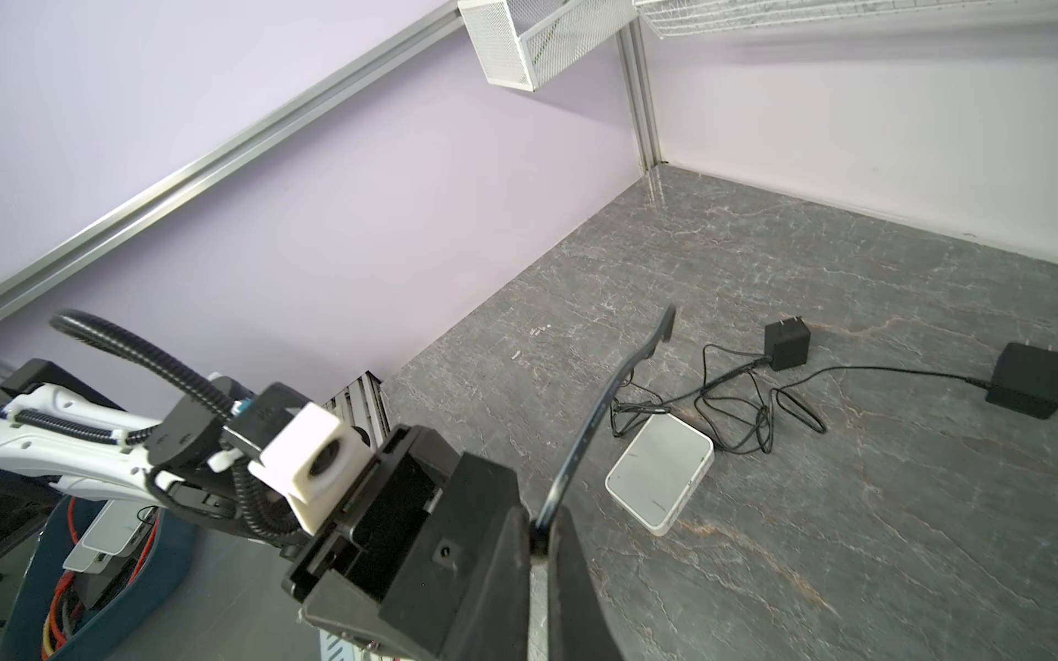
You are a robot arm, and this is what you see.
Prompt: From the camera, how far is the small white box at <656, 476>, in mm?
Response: 378

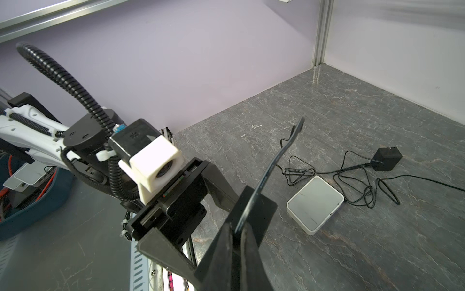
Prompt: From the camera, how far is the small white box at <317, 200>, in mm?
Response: 345

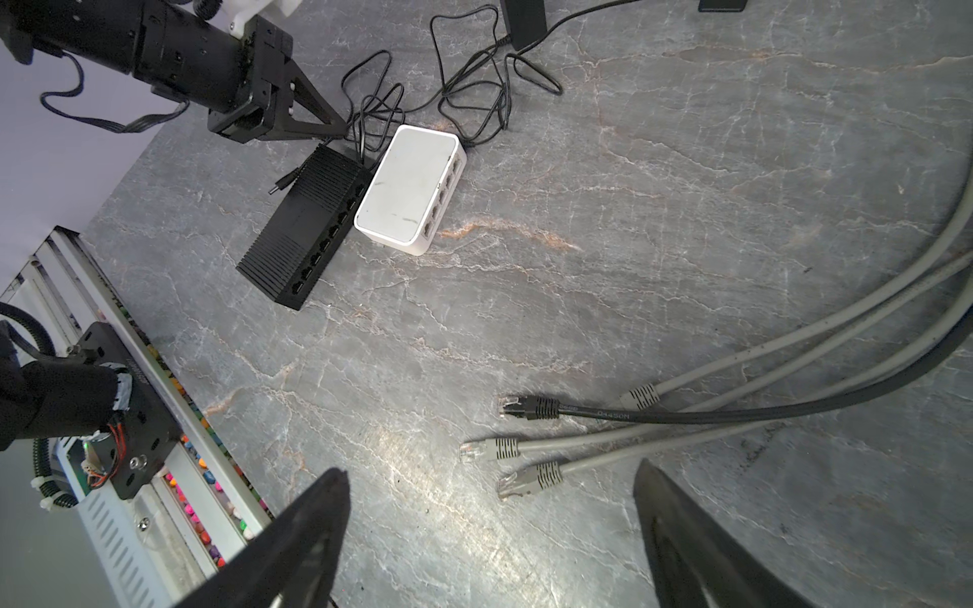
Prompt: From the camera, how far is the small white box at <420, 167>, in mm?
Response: 302

